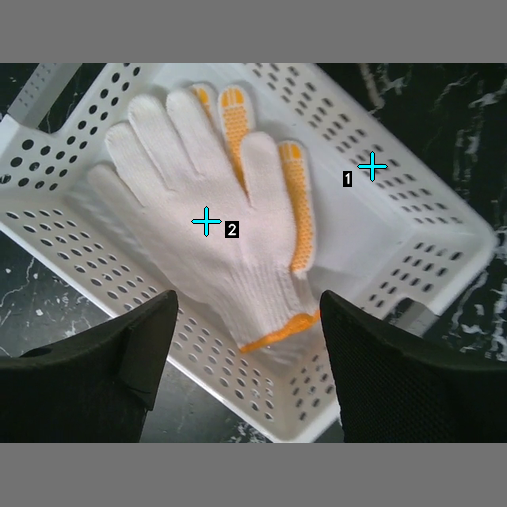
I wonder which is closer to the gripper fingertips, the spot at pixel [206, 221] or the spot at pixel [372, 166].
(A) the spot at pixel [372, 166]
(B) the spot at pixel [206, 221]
B

